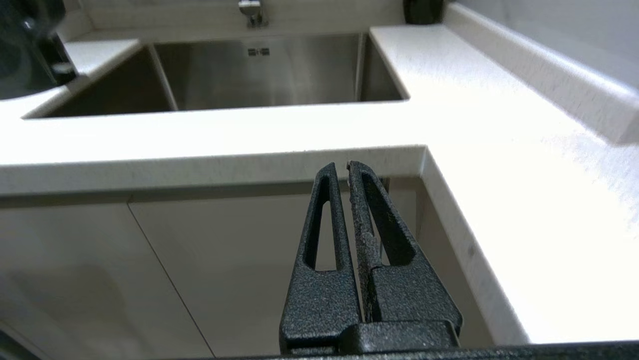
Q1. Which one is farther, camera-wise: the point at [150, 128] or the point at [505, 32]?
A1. the point at [505, 32]

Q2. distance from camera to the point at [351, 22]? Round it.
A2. 71 centimeters

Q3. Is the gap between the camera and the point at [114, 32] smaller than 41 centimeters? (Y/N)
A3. N

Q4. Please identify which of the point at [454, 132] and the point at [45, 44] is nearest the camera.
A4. the point at [454, 132]

